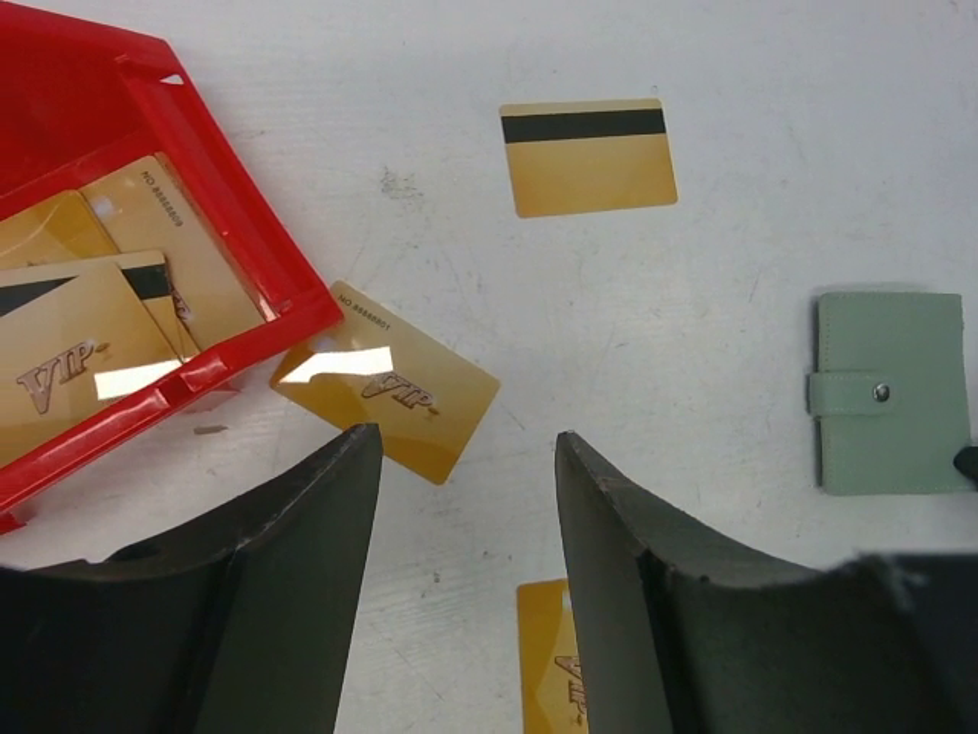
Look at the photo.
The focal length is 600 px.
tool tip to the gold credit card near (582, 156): 18.9 cm.
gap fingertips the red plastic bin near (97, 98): 18.1 cm.
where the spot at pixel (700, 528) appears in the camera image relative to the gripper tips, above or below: Below.
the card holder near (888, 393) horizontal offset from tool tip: Right 21.2 cm.
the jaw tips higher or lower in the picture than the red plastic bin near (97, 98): Lower.
